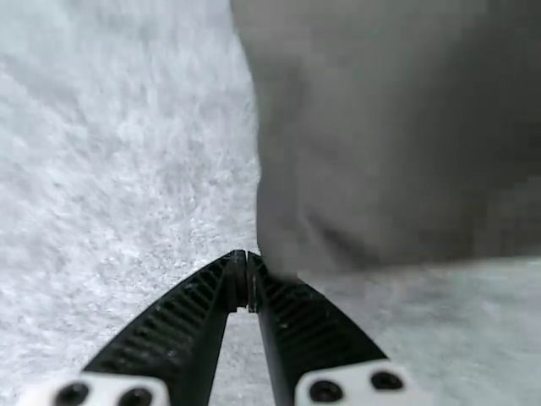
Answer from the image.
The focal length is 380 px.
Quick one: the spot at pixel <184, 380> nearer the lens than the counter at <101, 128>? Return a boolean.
true

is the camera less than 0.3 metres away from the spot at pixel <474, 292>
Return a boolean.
true

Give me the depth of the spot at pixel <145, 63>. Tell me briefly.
0.125 metres.

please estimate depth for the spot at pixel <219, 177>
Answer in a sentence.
The depth is 0.146 metres.

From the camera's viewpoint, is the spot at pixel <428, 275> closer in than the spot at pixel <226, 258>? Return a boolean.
false

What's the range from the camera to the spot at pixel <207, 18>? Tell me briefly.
Depth: 0.116 metres.

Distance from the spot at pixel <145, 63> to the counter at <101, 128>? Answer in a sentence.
The distance is about 0.030 metres.

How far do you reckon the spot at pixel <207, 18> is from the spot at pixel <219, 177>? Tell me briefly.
Somewhere around 0.055 metres.

